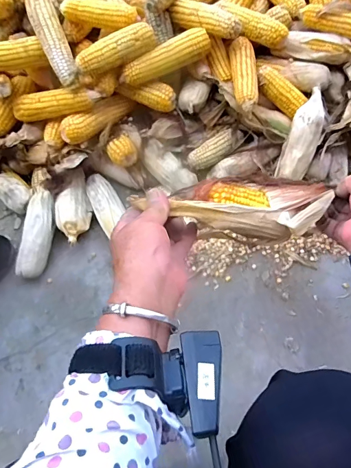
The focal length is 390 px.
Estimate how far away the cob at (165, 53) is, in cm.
75.1
